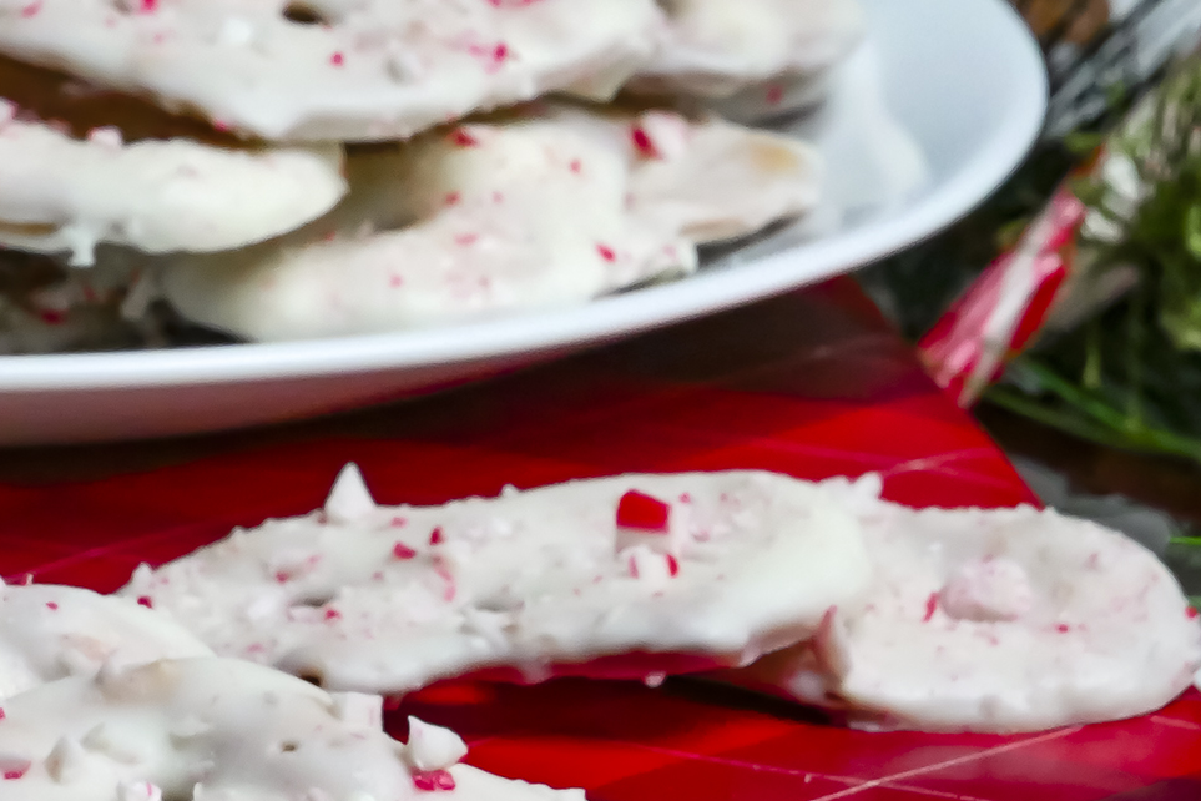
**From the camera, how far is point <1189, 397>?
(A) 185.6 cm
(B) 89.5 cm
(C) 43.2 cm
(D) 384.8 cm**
(C) 43.2 cm

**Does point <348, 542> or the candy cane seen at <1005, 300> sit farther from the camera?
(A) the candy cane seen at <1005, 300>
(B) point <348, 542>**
(A) the candy cane seen at <1005, 300>

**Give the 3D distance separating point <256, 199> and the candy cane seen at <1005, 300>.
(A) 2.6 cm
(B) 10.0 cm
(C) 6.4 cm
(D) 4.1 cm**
(B) 10.0 cm

